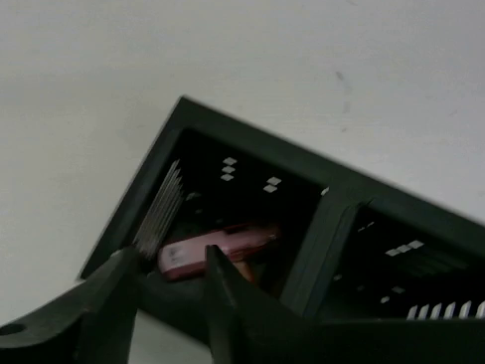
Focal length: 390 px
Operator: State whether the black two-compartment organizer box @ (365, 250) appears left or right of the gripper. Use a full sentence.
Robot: Relative to my fingers, the black two-compartment organizer box @ (365, 250) is on my right.
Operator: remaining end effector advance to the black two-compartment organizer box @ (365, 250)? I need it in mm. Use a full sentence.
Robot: Depth-wise, along the approach, the black two-compartment organizer box @ (365, 250) lies in front of the fingers by 45 millimeters.
